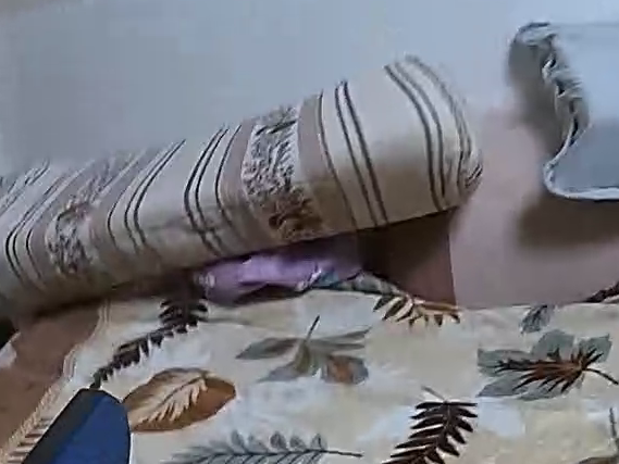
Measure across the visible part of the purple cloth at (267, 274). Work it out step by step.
Real size ≈ 21.3 cm
Opposite edges: (199, 290), (358, 254)
Size in pixels = √((358 - 199)² + (290 - 254)²) = 163 px
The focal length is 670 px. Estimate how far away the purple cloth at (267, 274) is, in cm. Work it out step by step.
Distance = focal length × real size / size in pixels = 670 × 21.3 / 163 = 87.6 cm
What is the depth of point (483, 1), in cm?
105.9
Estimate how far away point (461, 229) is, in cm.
87.4
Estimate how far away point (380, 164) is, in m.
0.728
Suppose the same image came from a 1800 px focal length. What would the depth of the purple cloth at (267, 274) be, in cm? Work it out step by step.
Distance = focal length × real size / size in pixels = 1800 × 21.3 / 163 = 235.2 cm
